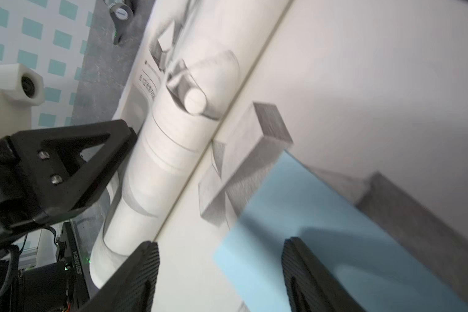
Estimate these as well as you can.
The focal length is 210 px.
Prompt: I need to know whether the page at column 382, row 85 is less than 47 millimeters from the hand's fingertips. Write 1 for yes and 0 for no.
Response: 0

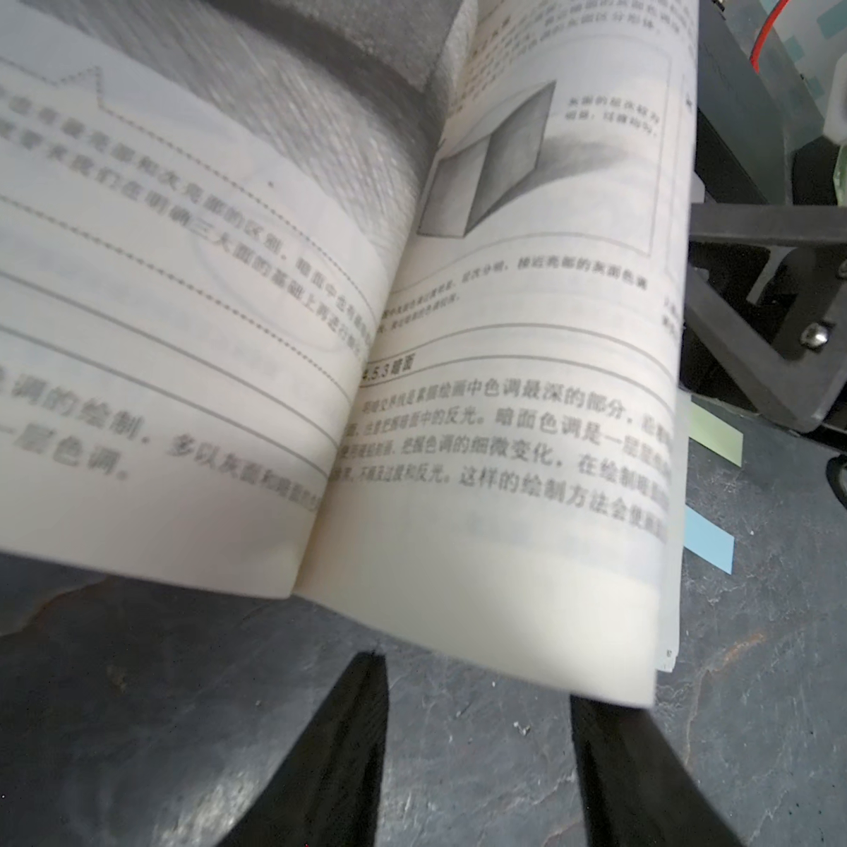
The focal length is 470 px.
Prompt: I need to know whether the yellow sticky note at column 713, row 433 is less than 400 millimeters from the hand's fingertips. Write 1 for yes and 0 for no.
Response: 1

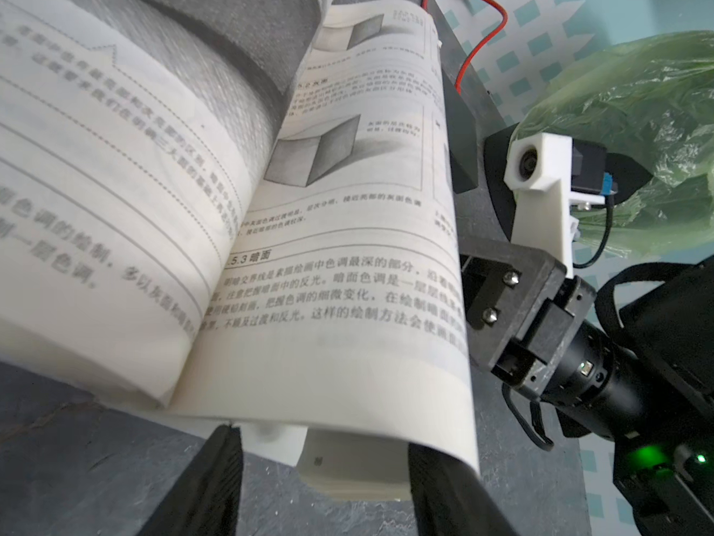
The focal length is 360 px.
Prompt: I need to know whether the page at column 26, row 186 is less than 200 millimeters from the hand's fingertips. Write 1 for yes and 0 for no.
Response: 1

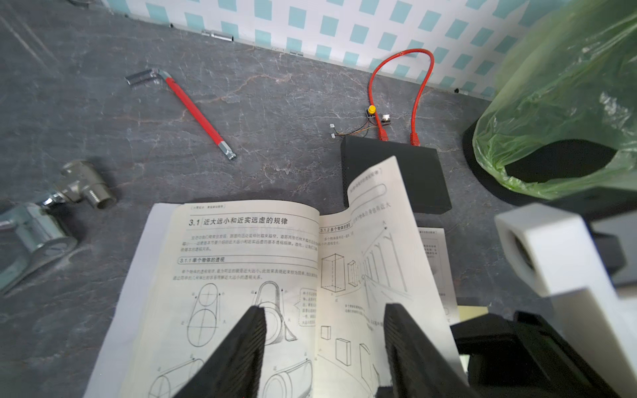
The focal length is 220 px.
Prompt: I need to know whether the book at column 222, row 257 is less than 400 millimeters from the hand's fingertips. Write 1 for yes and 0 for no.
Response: 1

